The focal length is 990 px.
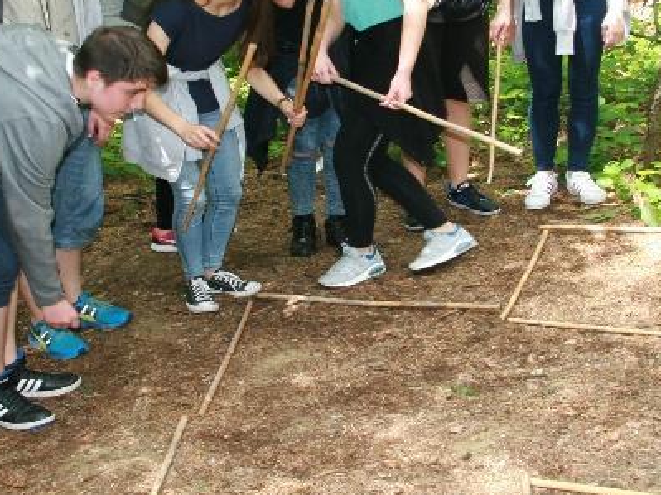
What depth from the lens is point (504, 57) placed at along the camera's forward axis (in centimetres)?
769

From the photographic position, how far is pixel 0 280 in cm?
343

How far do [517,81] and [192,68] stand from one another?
357cm

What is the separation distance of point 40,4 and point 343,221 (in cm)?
183

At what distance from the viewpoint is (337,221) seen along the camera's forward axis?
16.7 feet

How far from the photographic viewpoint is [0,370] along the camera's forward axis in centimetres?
371

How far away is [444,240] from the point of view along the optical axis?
4.63m

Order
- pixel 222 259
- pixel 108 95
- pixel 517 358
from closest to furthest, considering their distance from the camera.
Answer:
pixel 108 95 → pixel 517 358 → pixel 222 259

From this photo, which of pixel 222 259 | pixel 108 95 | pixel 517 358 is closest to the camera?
pixel 108 95

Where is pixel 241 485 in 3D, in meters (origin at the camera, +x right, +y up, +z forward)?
(-0.29, -0.78, 3.34)

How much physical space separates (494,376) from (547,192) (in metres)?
1.66

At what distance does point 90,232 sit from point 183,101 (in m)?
0.68

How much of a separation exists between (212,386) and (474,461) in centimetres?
107

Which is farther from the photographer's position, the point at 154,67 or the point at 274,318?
the point at 274,318

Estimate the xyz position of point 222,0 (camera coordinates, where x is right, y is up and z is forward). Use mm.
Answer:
(-444, 1018, 4036)

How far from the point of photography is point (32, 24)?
12.9 ft

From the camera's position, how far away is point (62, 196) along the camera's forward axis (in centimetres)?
414

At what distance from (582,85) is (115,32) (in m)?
2.61

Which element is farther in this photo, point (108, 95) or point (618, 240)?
point (618, 240)

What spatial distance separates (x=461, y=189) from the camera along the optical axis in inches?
209

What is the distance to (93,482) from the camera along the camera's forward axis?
3424mm

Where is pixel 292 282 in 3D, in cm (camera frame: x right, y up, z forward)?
(-18, -16, 475)
